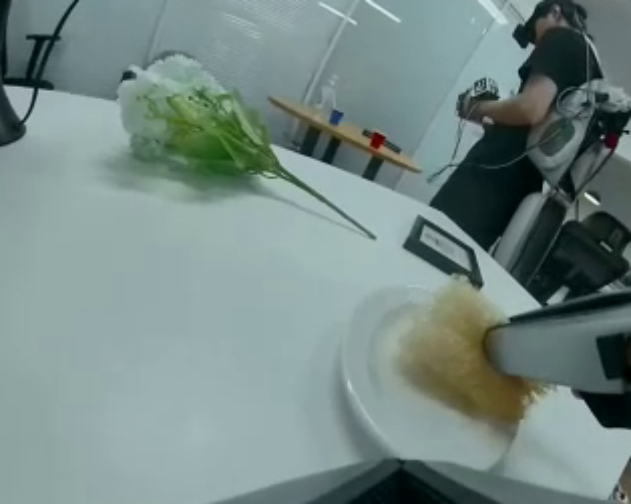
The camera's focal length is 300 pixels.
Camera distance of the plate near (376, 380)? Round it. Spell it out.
Six inches

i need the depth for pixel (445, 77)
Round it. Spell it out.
Eighty-nine inches

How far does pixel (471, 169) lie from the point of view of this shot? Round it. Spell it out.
Thirty-five inches

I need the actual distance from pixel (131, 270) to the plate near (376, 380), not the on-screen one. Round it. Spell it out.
Six inches

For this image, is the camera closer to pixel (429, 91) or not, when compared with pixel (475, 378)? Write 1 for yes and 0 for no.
0

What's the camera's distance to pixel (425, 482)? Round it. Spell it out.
Three inches

